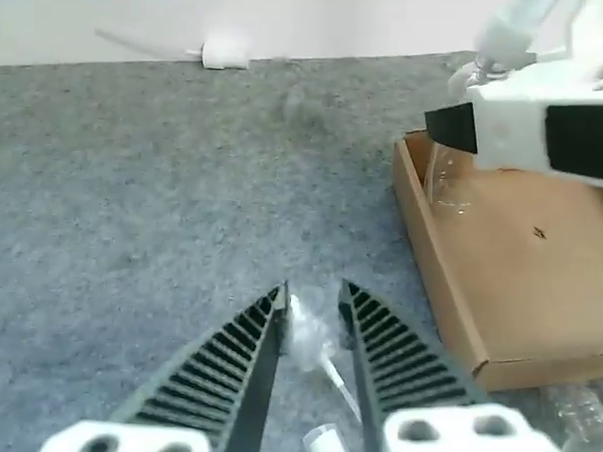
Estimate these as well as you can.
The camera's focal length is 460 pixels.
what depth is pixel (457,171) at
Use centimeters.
Approximately 31.1 centimeters
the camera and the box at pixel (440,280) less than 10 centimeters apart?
No
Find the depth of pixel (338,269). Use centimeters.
Approximately 27.8 centimeters
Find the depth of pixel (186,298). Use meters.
Approximately 0.270 meters
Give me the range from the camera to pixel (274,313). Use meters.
Approximately 0.123 meters
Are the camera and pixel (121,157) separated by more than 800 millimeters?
No
